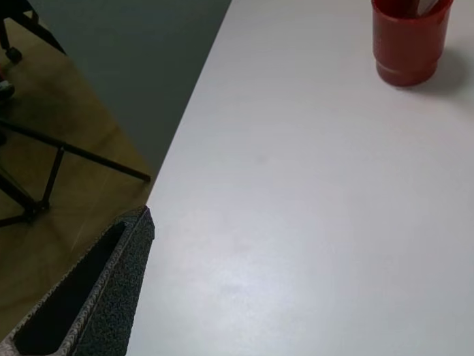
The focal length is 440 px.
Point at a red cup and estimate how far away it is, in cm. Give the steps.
Location: (408, 36)
Edges: (373, 38), (444, 38)
Size in the image = 444 - 373 = 71 px
Physical size ≈ 7.3 cm
Distance = focal length · physical size / size in the image = 440 · 7.3 / 71 = 45.2 cm
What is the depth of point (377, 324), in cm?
37.7
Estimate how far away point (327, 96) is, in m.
0.51
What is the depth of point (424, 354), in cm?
36.0
